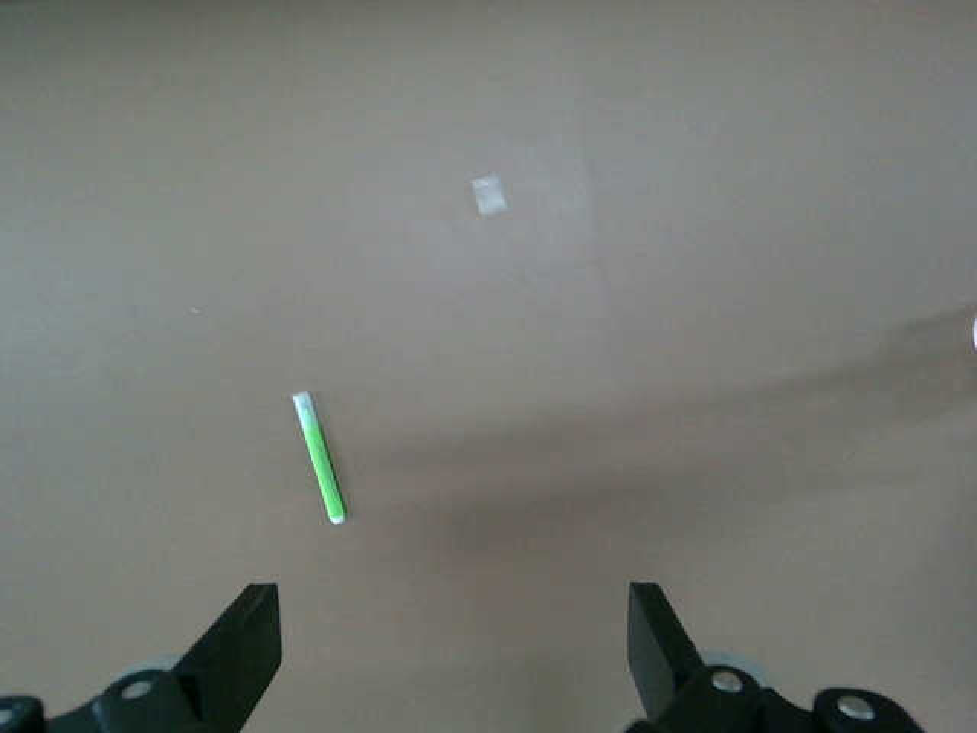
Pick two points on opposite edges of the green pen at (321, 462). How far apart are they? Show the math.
Actual size ≈ 13.5 cm
Edges: (300, 392), (340, 524)
Apparent size = sqrt((340 - 300)^2 + (524 - 392)^2) = 138 px
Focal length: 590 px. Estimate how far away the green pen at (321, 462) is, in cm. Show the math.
Depth = focal length * actual size / apparent size = 590 * 13.5 / 138 = 57.7 cm
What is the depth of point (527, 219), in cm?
54.2
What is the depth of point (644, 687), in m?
0.131
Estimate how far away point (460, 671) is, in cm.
59.9
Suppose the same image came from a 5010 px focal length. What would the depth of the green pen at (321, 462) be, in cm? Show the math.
Depth = focal length * actual size / apparent size = 5010 * 13.5 / 138 = 490.1 cm
